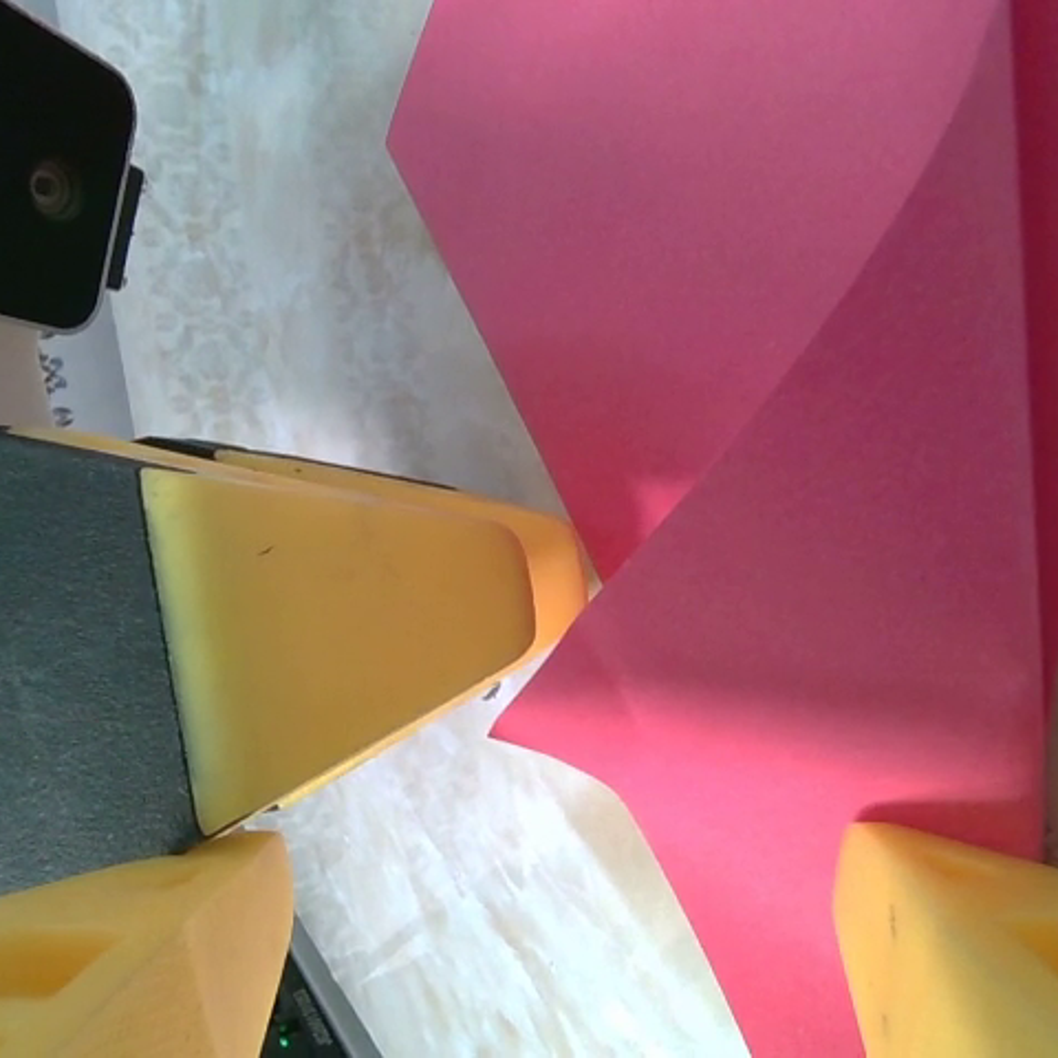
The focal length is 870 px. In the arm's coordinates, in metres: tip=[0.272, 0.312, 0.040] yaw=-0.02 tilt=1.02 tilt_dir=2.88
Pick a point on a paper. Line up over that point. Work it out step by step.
Paper: at (726, 230)
Going straight down, the gripper lands at: (745, 794)
Error right in the image ≈ -0.011 m
Error up in the image ≈ 0.068 m
Image right, in the arm's axes = (cos(yaw), sin(yaw)) = (cos(-0.02), sin(-0.02)) = (1.000, -0.020)
Image up, in the arm's axes = (-sin(yaw), cos(yaw)) = (0.020, 1.000)
Move = error right × image right + error up × image up = -0.011 × (1.000, -0.020) + 0.068 × (0.020, 1.000) = (-0.010, 0.068) m
Goal = tip + move = (0.272, 0.312) + (-0.010, 0.068) = (0.262, 0.380) m
Length of the move = √((-0.010)² + 0.068²) = 0.069 m
Already lined up (within 0.02 m)? 0.069 ≥ 0.02, so no
